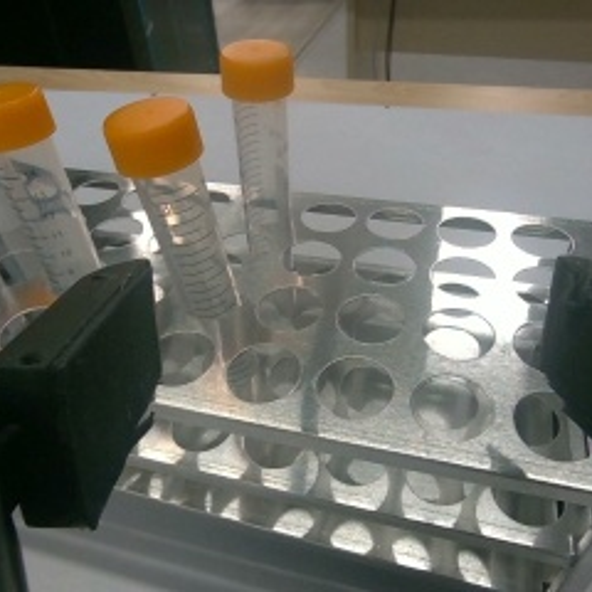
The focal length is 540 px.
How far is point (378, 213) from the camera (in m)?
0.189
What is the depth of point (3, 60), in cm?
134.2
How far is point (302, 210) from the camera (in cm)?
19.0
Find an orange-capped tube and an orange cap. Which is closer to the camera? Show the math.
Orange-capped tube: pixel (151, 131), depth ≈ 11.7 cm
Orange cap: pixel (257, 65), depth ≈ 14.8 cm
Comparison: 11.7 < 14.8
Closer to the camera: orange-capped tube
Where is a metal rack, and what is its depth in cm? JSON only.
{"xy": [366, 432], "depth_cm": 12.3}
